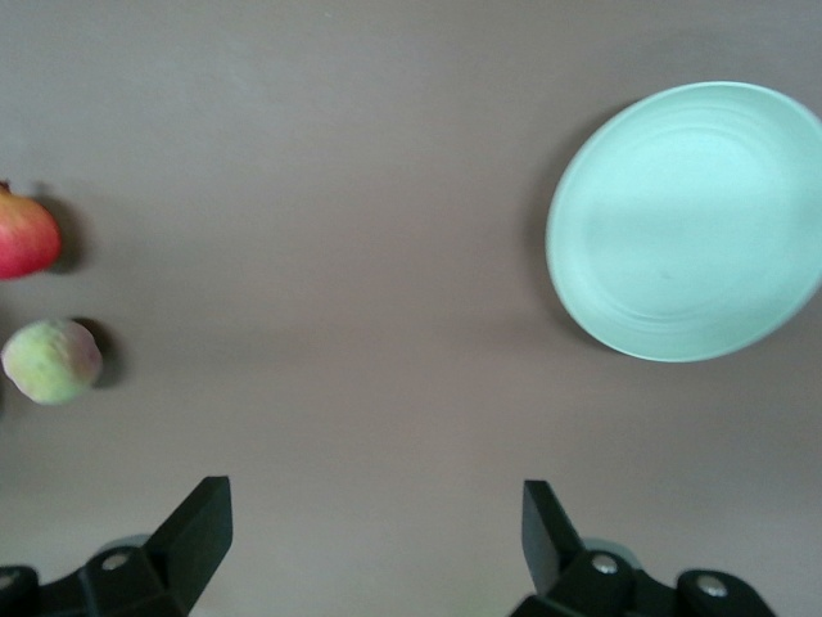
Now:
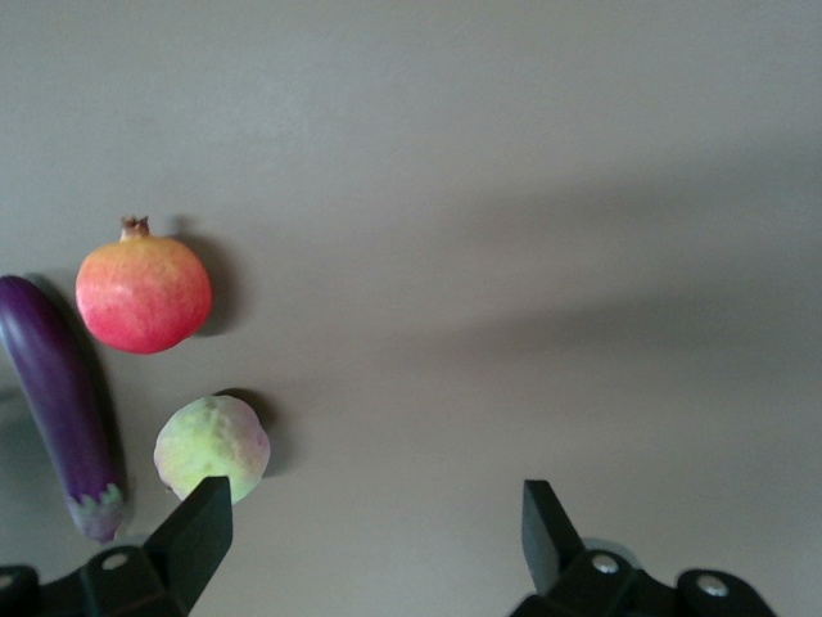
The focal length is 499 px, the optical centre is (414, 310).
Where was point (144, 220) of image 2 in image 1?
[6, 182]
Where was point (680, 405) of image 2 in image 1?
[393, 361]
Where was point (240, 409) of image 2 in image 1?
[78, 331]
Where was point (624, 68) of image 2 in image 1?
[348, 121]
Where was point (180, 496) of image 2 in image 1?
[19, 387]
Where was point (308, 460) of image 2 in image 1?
[134, 378]
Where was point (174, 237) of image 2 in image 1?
[33, 197]
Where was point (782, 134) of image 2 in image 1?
[450, 179]
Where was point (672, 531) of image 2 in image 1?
[393, 455]
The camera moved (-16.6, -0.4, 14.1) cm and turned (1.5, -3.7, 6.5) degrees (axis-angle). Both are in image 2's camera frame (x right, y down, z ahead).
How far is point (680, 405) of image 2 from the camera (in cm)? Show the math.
Same point in image 1: (393, 361)
Lens distortion: small
With the camera's turn undone = (393, 361) rotated by (-1.5, 3.7, -6.5) degrees = (432, 374)
Disparity in x = 432 - 680 = -248 px
Pixels from centre = 432 - 414 = 18 px
Depth = (focal length × move right - pixels from centre × move ahead) / disparity = (499 × (-16.6) - 18 × 14.1) / (-248) = (-8283.4 - 253.8) / (-248) = -8537.2 / (-248) = 34.4 cm
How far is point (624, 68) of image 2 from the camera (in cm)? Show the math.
Same point in image 1: (348, 121)
Lens distortion: small
With the camera's turn undone = (348, 121) rotated by (-1.5, 3.7, -6.5) degrees = (361, 144)
Disparity in x = 361 - 624 = -263 px
Pixels from centre = 361 - 414 = -53 px
Depth = (focal length × move right - pixels from centre × move ahead) / disparity = (499 × (-16.6) - (-53) × 14.1) / (-263) = (-8283.4 - (-747.3)) / (-263) = -7536.1 / (-263) = 28.7 cm
